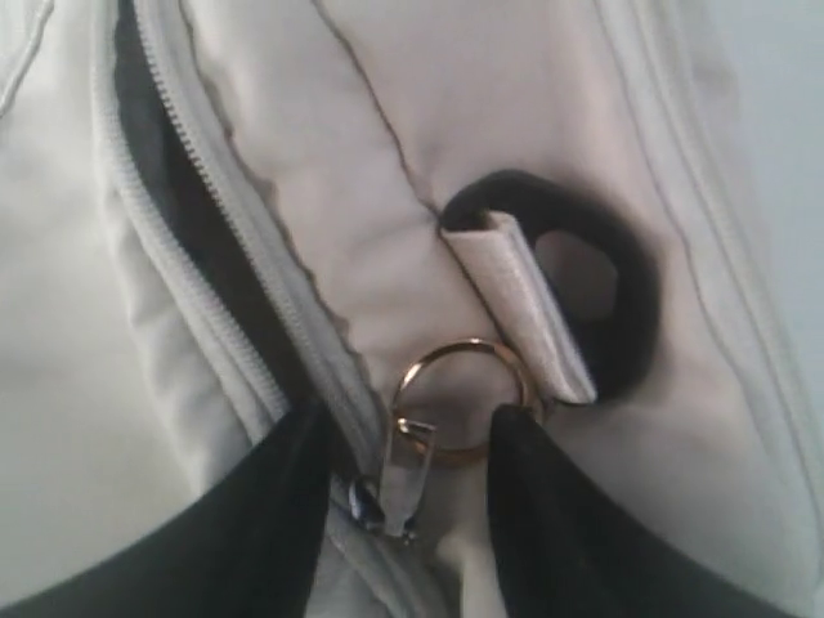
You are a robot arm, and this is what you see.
In the gripper's frame, the bag seen at (x=381, y=215) sits relative to its pointing line, up or down, at 0.04 m up.
The approach-axis offset between the TCP and the bag seen at (x=381, y=215) is 0.01 m.
